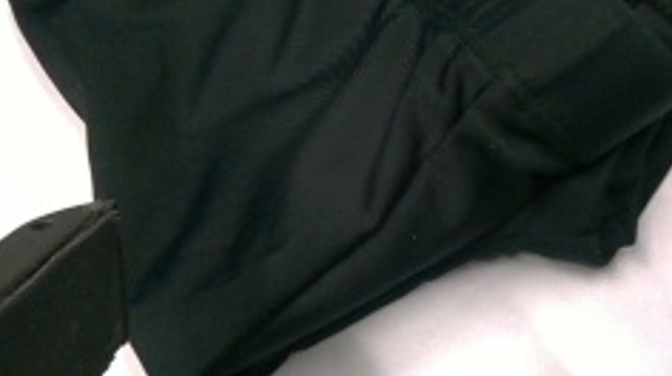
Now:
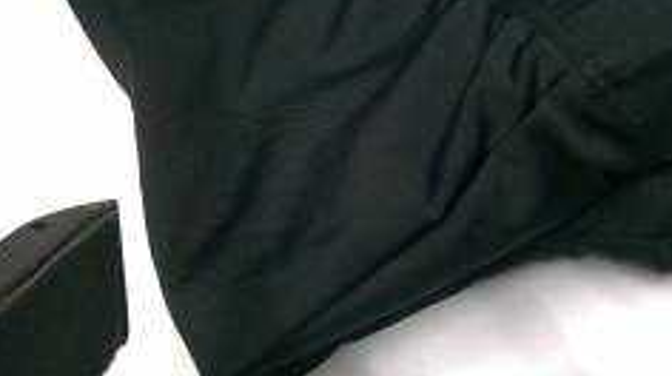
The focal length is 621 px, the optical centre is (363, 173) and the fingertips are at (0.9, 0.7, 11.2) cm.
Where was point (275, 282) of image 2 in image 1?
[222, 295]
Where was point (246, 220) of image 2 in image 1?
[195, 238]
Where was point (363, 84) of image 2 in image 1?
[306, 101]
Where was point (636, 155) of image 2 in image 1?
[559, 158]
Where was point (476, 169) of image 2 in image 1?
[410, 178]
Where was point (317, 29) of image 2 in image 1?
[264, 50]
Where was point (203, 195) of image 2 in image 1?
[154, 215]
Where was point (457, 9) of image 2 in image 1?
[393, 26]
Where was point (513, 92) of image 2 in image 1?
[442, 104]
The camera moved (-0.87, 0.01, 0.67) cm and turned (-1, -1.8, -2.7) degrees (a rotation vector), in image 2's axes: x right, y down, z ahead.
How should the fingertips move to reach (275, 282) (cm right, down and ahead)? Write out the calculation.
In image 1: (222, 295)
Lens distortion: small
With the camera's turn undone = (222, 295) rotated by (1, 1.8, 2.7) degrees = (238, 277)
Shift in x = 238 - 275 = -37 px
Pixels from centre = 238 - 363 = -125 px
Depth = (focal length × move right - pixels from centre × move ahead) / shift = (621 × (-0.87) - (-125) × 0.67) / (-37) = (-540.27 - (-83.75)) / (-37) = -456.52 / (-37) = 12.3 cm
Right of the camera = (x - centre x) × depth / focal length = (275 - 363) × 12.3 / 621 = -1.7 cm
Down from the camera = (y - centre y) × depth / focal length = (282 - 173) × 12.3 / 621 = 2.2 cm
From the fingertips = (right, down, depth) - fingertips = (-1.7, 2.2, 12.3) - (0.9, 0.7, 11.2) = (-2.6, 1.5, 1.1) cm
Is that point where the fingertips would close? maybe
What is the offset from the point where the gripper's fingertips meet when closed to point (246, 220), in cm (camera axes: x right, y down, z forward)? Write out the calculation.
In image 1: (195, 238)
Lens distortion: small
With the camera's turn undone = (195, 238) rotated by (1, 1.8, 2.7) degrees = (213, 219)
Shift in x = 213 - 246 = -33 px
Pixels from centre = 213 - 363 = -150 px
Depth = (focal length × move right - pixels from centre × move ahead) / shift = (621 × (-0.87) - (-150) × 0.67) / (-33) = (-540.27 - (-100.5)) / (-33) = -439.77 / (-33) = 13.3 cm
Right of the camera = (x - centre x) × depth / focal length = (246 - 363) × 13.3 / 621 = -2.5 cm
Down from the camera = (y - centre y) × depth / focal length = (220 - 173) × 13.3 / 621 = 1.0 cm
From the fingertips = (right, down, depth) - fingertips = (-2.5, 1.0, 13.3) - (0.9, 0.7, 11.2) = (-3.4, 0.3, 2.1) cm
Is that point where the fingertips would close? no
